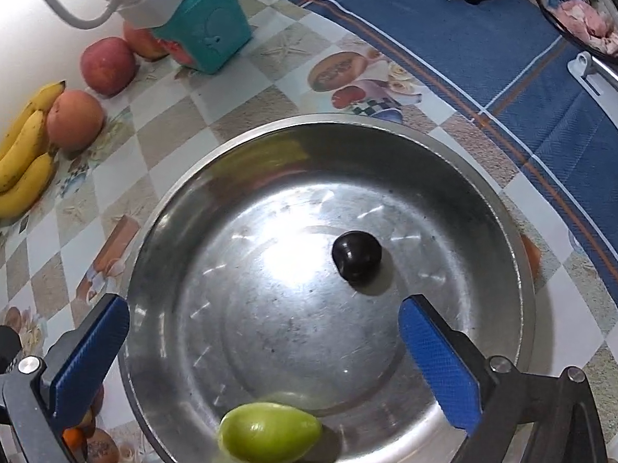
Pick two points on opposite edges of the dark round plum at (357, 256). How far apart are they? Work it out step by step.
Actual span ≈ 2.7 cm
Edges: (339, 275), (376, 238)
Apparent span = √((376 - 339)² + (275 - 238)²) = 52 px
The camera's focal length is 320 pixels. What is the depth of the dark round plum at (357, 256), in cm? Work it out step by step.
Depth = focal length × actual span / apparent span = 320 × 2.7 / 52 = 16.6 cm
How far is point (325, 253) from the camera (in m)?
0.185
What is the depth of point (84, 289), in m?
0.247
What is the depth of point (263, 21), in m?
0.307
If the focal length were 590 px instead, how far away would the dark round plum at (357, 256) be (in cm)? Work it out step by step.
Depth = focal length × actual span / apparent span = 590 × 2.7 / 52 = 30.6 cm
